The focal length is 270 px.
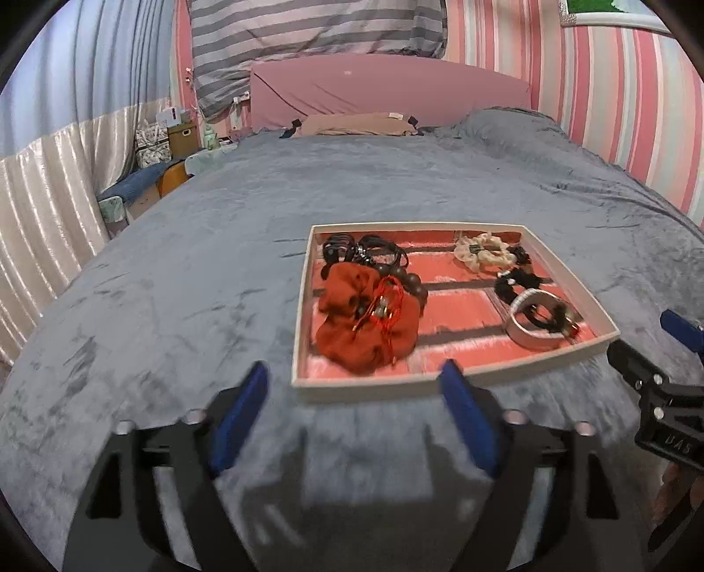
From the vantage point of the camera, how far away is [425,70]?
1.310m

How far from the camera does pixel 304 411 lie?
0.618 ft

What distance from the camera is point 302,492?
0.139 m

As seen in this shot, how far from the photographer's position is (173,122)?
1.378 meters

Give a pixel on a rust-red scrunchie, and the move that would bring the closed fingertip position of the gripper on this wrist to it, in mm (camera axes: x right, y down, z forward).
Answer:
[365, 317], offset (11, -11, 92)

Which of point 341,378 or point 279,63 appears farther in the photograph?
point 279,63

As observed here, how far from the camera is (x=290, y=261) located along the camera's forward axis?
350mm

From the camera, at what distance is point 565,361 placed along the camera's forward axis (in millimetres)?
189

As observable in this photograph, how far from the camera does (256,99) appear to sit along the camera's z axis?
1.429 m

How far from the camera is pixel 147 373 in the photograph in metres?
0.202

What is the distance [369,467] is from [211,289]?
269 millimetres

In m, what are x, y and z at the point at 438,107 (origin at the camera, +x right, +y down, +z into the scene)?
(0.567, -1.192, 1.426)

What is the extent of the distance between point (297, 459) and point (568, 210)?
2.511 ft

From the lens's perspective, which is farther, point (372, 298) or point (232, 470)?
point (372, 298)

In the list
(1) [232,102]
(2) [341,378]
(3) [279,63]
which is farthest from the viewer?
(1) [232,102]

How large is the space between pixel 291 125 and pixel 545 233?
5.486 feet

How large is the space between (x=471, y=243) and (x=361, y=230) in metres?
0.152

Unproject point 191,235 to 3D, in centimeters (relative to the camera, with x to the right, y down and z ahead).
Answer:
(-29.4, -9.7, 42.5)

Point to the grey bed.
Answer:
[220, 264]

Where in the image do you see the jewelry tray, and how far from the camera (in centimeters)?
[304,308], 23.9 centimeters
